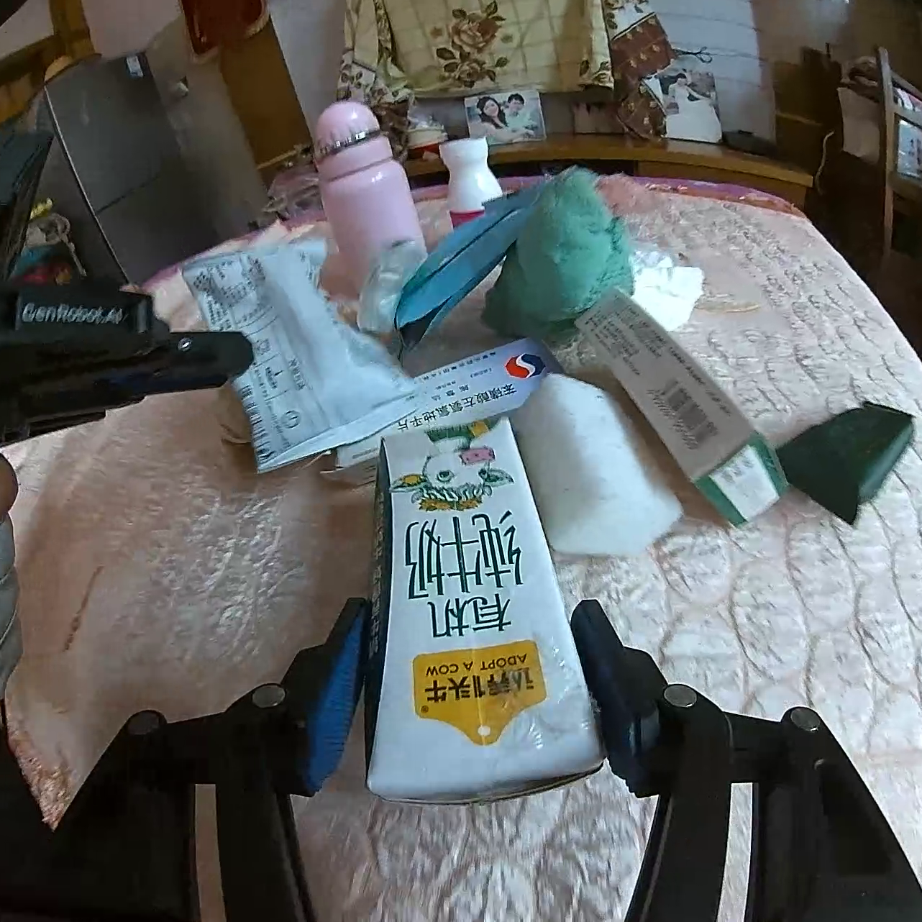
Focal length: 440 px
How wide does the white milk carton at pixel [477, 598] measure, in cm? About 4.6 cm.
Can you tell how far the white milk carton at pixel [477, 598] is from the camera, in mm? About 103 mm.
